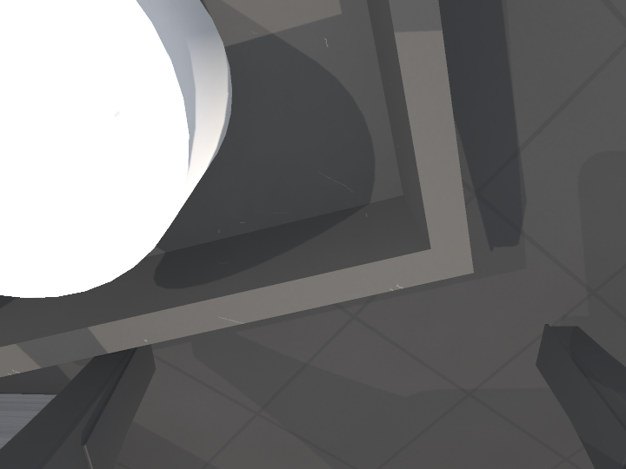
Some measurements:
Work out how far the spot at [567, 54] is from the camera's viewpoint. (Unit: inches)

3.8 in

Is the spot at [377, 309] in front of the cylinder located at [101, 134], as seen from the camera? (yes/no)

No

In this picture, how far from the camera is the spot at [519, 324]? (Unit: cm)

12.6 cm

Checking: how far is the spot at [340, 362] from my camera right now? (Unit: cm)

13.1 cm

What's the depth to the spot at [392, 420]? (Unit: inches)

5.5 in

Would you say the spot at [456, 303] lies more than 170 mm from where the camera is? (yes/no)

No

